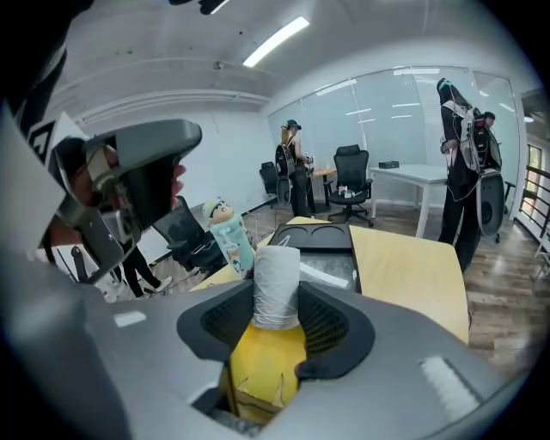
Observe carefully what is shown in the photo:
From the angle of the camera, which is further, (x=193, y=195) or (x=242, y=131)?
(x=242, y=131)

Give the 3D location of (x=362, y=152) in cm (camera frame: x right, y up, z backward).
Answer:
(109.5, 83.2, -138.7)

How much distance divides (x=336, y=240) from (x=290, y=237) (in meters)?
0.106

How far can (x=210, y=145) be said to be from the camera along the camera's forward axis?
85.18 inches

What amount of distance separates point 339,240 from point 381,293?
0.466 feet

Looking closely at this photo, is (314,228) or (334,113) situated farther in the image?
(334,113)

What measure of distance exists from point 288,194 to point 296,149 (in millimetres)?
604

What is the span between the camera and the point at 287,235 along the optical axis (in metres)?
0.312

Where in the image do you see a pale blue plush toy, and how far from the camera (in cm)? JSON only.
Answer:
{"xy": [225, 230], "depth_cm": 24.1}

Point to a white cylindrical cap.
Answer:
[273,296]

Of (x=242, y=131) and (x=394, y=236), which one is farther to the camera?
(x=242, y=131)

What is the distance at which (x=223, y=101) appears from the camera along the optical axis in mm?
2114

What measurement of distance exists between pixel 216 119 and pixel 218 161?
91.2 centimetres

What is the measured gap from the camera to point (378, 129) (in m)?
1.460

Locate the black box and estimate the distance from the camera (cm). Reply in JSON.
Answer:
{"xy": [320, 237], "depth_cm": 27.3}

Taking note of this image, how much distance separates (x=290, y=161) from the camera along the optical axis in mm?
1533

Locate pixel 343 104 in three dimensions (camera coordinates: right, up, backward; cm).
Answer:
(110.2, 187.8, -160.2)

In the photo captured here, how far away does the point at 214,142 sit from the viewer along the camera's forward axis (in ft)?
7.218

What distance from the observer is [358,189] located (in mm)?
1615

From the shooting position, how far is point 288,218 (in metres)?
2.321
